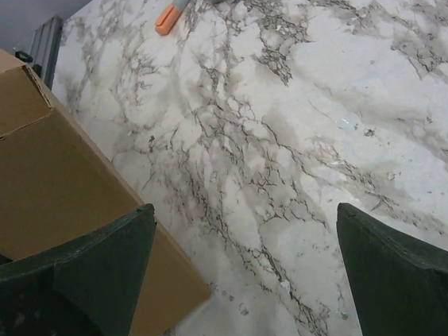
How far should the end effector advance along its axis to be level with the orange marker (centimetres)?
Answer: 39.9 cm
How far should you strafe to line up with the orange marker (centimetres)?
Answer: left 11.9 cm
